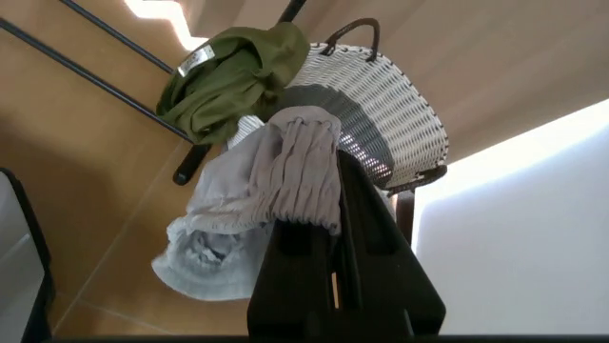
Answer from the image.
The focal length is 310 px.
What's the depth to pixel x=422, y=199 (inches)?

approximately 43.6 in

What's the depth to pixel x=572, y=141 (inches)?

approximately 30.4 in

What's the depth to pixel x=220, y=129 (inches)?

approximately 19.0 in

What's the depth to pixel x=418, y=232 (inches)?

approximately 41.9 in

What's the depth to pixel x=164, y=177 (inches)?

approximately 29.8 in

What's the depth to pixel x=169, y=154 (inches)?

approximately 30.8 in

